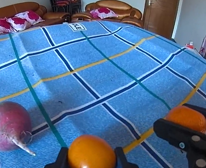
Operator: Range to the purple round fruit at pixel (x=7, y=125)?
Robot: ~10.6 centimetres
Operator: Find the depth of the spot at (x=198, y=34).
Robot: ~241.7 centimetres
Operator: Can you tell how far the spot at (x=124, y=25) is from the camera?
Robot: ~39.1 centimetres
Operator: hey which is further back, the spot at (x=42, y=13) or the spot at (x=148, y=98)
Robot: The spot at (x=42, y=13)
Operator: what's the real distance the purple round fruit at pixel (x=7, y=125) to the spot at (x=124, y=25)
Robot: ~37.6 centimetres
